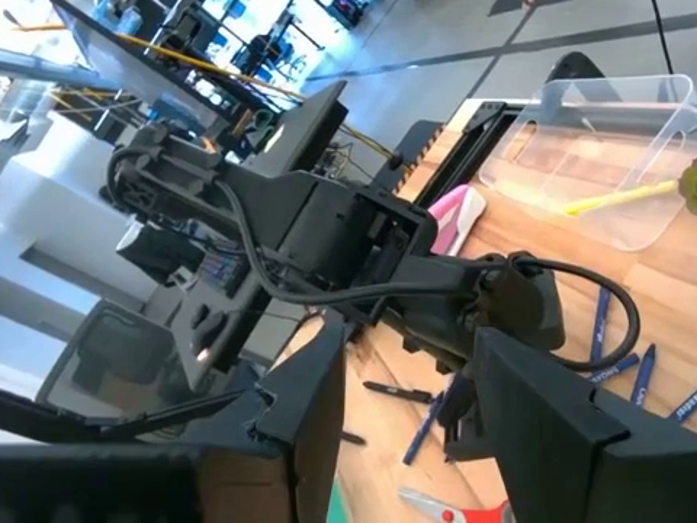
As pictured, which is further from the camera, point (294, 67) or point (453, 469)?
point (294, 67)

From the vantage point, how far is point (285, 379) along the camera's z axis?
0.077 metres

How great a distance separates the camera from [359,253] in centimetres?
29.4

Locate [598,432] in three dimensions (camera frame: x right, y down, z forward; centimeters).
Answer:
(3.3, 2.3, 6.0)

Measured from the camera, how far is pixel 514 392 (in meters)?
0.084

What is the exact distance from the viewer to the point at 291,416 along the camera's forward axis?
0.213 feet

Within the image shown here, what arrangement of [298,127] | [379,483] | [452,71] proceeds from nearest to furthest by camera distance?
[379,483]
[298,127]
[452,71]

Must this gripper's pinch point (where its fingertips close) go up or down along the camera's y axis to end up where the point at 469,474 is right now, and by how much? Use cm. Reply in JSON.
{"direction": "down", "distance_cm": 18.0}

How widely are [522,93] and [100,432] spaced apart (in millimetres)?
2297

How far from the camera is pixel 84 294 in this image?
492.3 cm

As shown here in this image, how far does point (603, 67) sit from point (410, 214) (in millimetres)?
2060

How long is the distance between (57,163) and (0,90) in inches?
30.00

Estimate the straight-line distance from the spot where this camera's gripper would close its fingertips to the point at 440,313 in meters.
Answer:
0.159

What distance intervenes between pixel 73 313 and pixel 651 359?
5.393 metres

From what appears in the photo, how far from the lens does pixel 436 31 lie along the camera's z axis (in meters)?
3.750

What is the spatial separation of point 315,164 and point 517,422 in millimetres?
1057

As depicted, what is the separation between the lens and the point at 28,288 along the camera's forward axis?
4.686 metres

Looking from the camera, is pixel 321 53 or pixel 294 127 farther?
pixel 321 53

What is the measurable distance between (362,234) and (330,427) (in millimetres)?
213

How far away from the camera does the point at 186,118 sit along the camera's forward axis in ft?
3.784

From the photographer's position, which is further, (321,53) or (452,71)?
(321,53)

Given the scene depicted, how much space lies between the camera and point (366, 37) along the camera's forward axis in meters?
5.314

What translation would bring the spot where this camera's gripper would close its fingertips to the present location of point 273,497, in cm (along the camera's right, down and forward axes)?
(-2.4, 0.8, -5.5)

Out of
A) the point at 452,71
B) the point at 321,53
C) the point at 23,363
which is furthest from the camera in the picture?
the point at 321,53

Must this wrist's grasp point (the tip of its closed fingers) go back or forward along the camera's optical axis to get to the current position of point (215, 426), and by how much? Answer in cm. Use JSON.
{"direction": "back", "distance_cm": 4.6}

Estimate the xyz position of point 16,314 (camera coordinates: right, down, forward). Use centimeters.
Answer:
(-317.0, 50.8, 460.8)

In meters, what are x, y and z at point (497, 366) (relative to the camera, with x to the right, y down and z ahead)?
(0.029, 0.021, 0.091)
